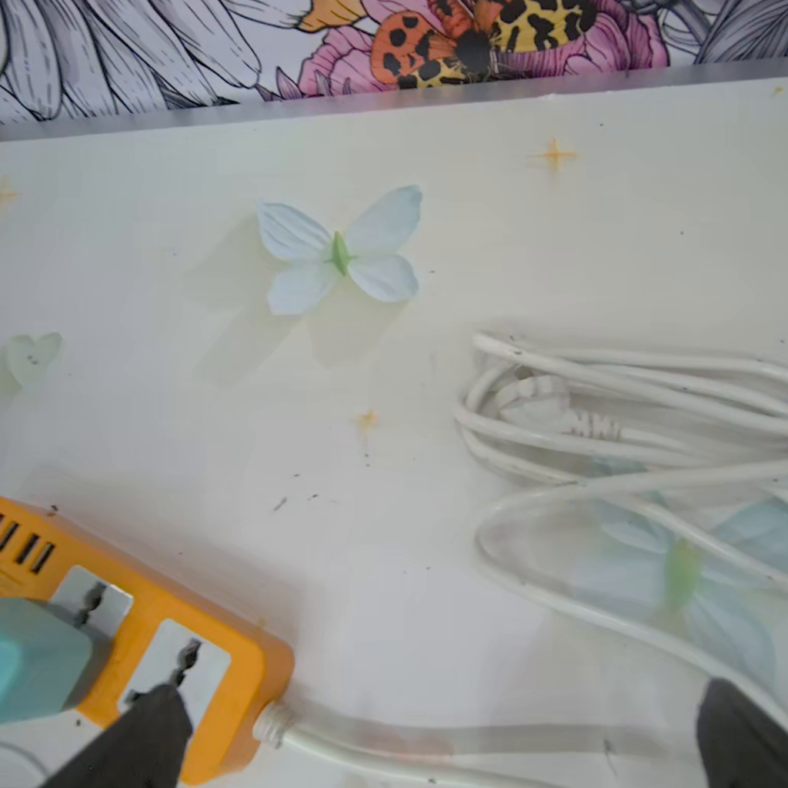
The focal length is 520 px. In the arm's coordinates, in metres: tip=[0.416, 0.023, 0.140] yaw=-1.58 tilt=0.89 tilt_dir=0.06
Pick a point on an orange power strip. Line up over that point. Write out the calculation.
Orange power strip: at (15, 550)
Spot straight below the gripper: (472, 679)
Error right in the picture ≈ -0.200 m
Error up in the picture ≈ 0.047 m
Picture right, in the arm's axes = (cos(yaw), sin(yaw)) = (cos(-1.58), sin(-1.58)) = (-0.009, -1.000)
Picture up, in the arm's axes = (-sin(yaw), cos(yaw)) = (1.000, -0.009)
Move = error right * picture right + error up * picture up = -0.200 * (-0.009, -1.000) + 0.047 * (1.000, -0.009) = (0.049, 0.200) m
New position = tip + move = (0.416, 0.023) + (0.049, 0.200) = (0.465, 0.223) m
Distance to move = sqrt(0.049^2 + 0.200^2) = 0.206 m
Lined up already (within 0.02 m)? 0.206 >= 0.02, so no
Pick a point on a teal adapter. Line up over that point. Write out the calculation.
Teal adapter: at (25, 649)
Spot straight below the gripper: (472, 679)
Error right in the picture ≈ -0.145 m
Error up in the picture ≈ 0.010 m
Picture right, in the arm's axes = (cos(yaw), sin(yaw)) = (cos(-1.58), sin(-1.58)) = (-0.009, -1.000)
Picture up, in the arm's axes = (-sin(yaw), cos(yaw)) = (1.000, -0.009)
Move = error right * picture right + error up * picture up = -0.145 * (-0.009, -1.000) + 0.010 * (1.000, -0.009) = (0.011, 0.145) m
New position = tip + move = (0.416, 0.023) + (0.011, 0.145) = (0.427, 0.168) m
Distance to move = sqrt(0.011^2 + 0.145^2) = 0.145 m
Lined up already (within 0.02 m)? 0.145 >= 0.02, so no
